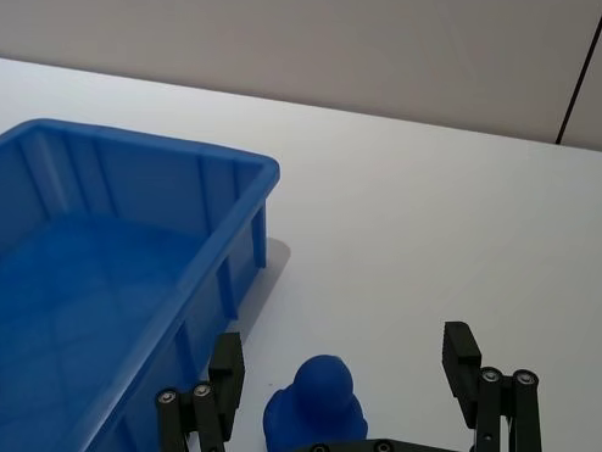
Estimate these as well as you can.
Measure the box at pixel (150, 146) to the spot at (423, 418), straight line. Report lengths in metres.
0.226
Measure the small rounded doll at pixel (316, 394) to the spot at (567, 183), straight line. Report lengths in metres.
0.324
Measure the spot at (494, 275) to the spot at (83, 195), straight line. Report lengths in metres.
0.295
